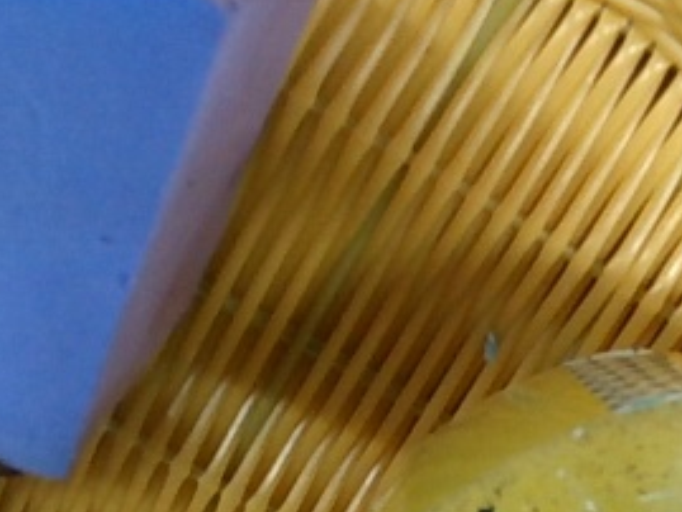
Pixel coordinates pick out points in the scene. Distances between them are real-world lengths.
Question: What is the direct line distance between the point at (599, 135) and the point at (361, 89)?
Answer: About 4.0 cm apart.

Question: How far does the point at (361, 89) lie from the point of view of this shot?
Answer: It's roughly 16.6 cm from the lens.

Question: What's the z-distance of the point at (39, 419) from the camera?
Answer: I'd estimate 11.7 cm.

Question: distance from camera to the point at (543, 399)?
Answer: I'd estimate 12.8 cm.

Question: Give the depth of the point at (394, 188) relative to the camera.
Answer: The depth is 16.9 cm.

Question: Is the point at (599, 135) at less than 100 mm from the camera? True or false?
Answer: false

